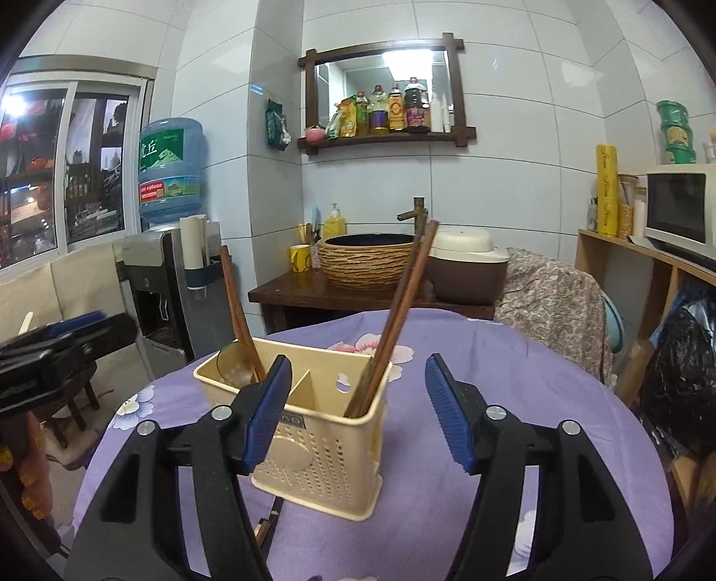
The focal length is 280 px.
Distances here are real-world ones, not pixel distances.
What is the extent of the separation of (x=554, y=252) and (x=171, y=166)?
1.539 meters

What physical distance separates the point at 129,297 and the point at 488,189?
1532 millimetres

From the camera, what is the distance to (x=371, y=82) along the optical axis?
3.242ft

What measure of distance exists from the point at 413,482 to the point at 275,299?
743 millimetres

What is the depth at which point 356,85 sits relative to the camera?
101.1 cm

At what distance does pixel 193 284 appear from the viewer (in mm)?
772

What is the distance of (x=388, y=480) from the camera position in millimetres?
235

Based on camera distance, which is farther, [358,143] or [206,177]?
[358,143]

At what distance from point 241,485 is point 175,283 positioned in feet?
2.461

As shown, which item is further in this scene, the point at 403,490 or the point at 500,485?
the point at 403,490

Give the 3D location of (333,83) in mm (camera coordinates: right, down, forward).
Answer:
(-117, -968, 1035)

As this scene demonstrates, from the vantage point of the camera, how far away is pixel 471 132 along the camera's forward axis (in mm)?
907

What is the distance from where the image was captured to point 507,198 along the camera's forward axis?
38.71 inches

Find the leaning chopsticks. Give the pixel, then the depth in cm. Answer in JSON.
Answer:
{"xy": [394, 322], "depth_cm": 19.2}

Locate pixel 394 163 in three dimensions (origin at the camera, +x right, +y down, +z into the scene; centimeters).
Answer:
(15.3, -53.1, 107.8)

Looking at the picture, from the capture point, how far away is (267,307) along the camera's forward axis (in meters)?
1.006

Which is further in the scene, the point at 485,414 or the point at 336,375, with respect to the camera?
the point at 336,375

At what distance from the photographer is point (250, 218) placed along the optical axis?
0.901 m
